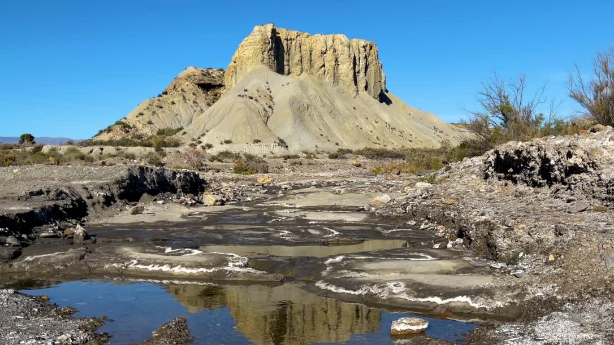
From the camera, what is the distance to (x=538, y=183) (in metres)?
13.0

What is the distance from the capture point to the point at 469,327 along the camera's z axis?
6.13m

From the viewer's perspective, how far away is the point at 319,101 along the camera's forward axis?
61.3 m

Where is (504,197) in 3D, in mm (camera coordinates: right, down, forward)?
(5021, 634, 13153)

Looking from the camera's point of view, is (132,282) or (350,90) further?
(350,90)

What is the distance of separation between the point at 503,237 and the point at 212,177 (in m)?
21.2

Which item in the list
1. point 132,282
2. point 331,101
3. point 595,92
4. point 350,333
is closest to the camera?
point 350,333

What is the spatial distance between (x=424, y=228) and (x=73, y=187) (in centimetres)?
1073

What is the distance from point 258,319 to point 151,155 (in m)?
32.2

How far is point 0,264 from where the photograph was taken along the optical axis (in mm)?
9196

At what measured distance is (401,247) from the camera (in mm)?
10581

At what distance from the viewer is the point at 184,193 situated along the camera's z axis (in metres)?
20.9

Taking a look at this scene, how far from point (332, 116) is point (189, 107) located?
20.6m

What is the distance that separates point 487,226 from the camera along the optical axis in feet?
33.5

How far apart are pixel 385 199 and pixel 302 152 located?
31.3 metres

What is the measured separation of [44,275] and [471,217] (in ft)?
28.2

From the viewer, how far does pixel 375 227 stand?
522 inches

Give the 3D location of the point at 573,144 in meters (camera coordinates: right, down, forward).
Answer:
(6.09, -0.63, 11.83)

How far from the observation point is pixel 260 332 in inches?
240

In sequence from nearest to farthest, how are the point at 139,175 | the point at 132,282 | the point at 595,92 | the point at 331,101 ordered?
the point at 132,282, the point at 595,92, the point at 139,175, the point at 331,101

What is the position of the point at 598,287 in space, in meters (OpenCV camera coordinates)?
(3.64, 1.43, 6.43)

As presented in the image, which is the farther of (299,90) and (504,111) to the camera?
(299,90)

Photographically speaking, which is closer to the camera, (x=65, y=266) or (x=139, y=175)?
(x=65, y=266)
